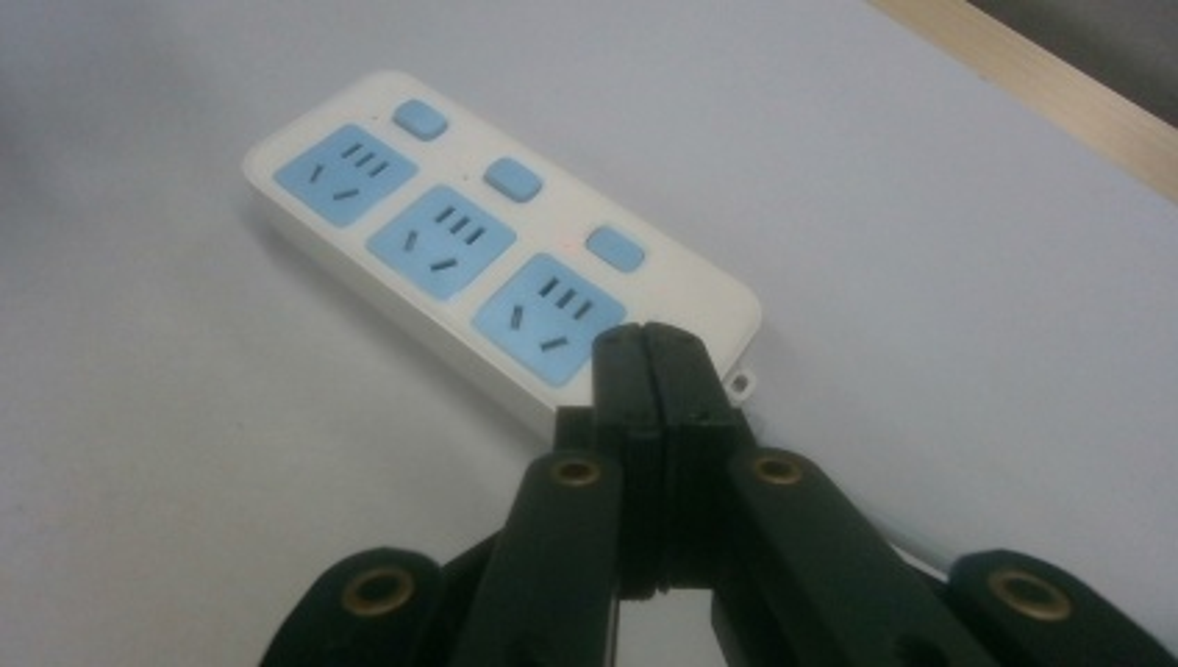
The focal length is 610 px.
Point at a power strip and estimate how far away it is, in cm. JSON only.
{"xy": [504, 262], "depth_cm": 18.3}
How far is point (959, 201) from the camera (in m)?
0.255
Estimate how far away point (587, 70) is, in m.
0.273
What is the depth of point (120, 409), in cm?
18.0
